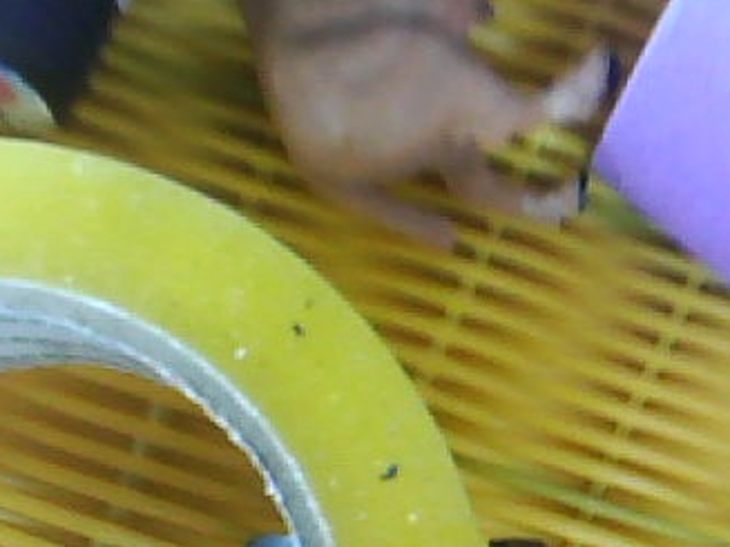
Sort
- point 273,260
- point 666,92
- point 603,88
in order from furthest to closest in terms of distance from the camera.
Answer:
1. point 603,88
2. point 666,92
3. point 273,260

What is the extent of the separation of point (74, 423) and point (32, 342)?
2.26 inches

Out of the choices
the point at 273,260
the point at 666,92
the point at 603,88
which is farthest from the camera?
the point at 603,88

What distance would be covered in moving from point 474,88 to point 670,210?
3.7 centimetres

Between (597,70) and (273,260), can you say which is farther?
(597,70)

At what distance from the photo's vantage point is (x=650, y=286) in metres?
0.183

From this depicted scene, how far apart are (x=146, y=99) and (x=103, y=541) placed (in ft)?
0.236

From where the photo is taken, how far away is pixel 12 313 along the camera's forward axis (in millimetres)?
99

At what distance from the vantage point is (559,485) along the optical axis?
0.177 meters

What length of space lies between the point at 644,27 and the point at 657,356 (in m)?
0.055

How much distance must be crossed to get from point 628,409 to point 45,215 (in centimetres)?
11.2

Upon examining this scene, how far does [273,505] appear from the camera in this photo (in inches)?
6.84

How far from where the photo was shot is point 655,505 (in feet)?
0.583

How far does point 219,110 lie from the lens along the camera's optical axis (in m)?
0.185

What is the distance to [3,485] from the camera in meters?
0.172

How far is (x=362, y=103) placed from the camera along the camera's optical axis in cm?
16.9

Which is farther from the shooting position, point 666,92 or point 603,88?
point 603,88

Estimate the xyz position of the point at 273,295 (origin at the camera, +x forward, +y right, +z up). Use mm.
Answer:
(97, -8, -2)

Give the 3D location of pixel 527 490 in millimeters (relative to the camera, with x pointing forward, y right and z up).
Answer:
(176, 27, -35)

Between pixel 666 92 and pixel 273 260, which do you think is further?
pixel 666 92

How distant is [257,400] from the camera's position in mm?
95

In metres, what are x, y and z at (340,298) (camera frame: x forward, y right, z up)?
(0.098, -0.002, -0.002)
